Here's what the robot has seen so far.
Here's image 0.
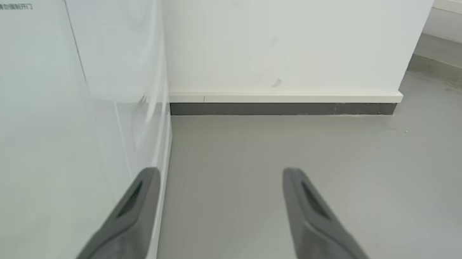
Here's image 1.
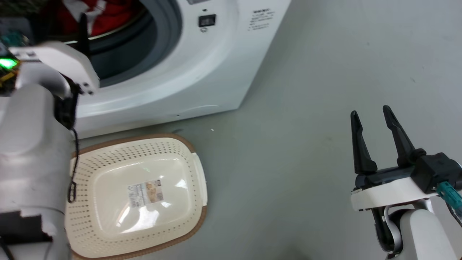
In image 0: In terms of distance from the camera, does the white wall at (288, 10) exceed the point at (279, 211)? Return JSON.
{"result": true}
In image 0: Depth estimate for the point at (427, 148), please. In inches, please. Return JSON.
{"result_in": 34.7}
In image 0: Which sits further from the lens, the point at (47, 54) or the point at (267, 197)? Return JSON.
{"result": "point at (267, 197)"}
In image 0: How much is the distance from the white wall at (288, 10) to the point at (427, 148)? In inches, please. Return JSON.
{"result_in": 21.2}
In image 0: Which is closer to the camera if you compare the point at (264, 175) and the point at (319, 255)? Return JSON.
{"result": "point at (319, 255)"}
